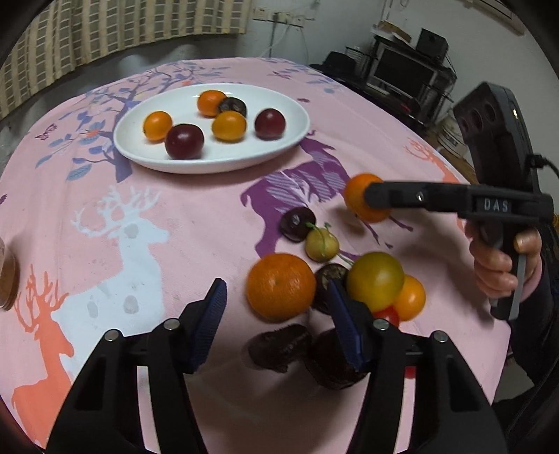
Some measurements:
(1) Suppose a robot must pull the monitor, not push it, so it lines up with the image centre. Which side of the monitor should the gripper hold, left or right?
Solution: left
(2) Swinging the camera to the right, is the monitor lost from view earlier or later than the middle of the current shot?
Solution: later
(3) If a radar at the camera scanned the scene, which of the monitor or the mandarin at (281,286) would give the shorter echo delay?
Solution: the mandarin
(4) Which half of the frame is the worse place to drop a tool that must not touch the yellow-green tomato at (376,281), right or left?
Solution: right
